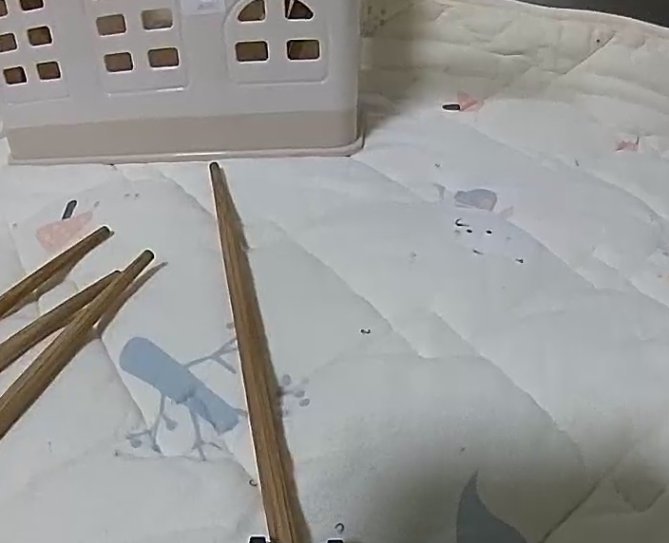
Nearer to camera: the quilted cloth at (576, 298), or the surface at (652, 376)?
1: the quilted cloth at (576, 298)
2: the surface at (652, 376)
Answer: 2
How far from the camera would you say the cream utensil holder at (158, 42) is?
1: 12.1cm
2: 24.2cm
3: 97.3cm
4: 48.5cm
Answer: 2
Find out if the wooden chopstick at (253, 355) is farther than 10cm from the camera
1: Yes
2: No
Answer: 1
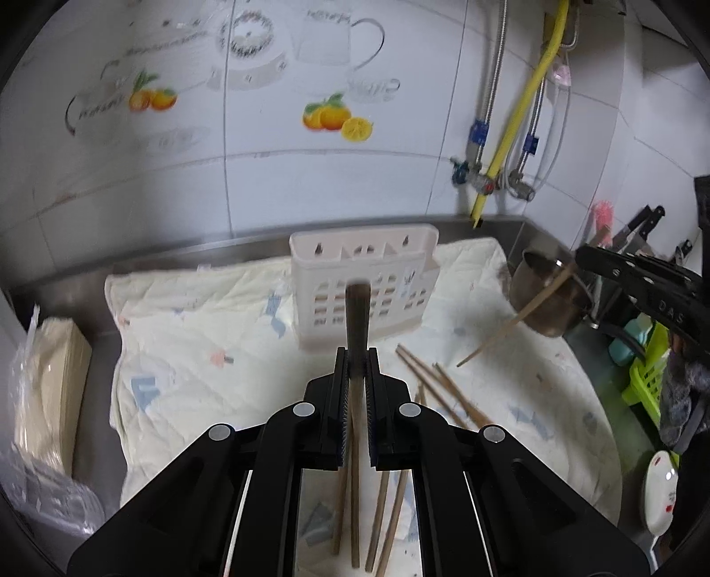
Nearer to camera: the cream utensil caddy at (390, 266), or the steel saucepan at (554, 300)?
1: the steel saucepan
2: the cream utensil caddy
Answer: 2
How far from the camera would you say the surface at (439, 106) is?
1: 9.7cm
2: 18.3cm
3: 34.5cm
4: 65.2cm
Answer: 3
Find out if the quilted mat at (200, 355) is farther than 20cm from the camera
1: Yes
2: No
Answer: 1
